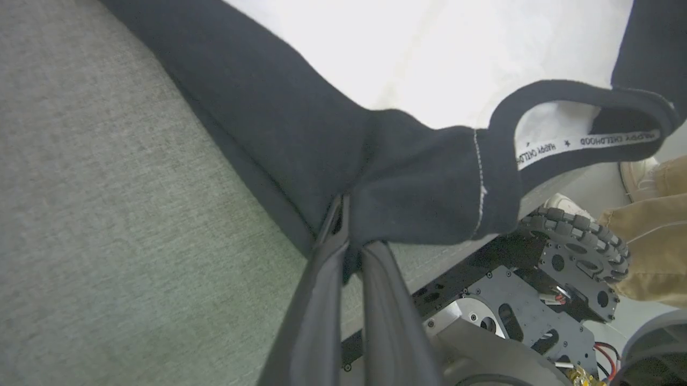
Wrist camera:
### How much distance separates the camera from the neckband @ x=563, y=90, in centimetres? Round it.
Roughly 17cm.

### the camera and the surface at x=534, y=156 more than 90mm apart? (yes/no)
Yes.

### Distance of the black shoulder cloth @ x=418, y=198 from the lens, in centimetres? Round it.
Roughly 13cm.

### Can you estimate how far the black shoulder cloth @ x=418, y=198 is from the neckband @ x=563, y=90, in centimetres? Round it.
Roughly 13cm.

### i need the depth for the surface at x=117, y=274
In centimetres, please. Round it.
Roughly 11cm.

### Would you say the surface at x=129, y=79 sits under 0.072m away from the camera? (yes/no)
No.

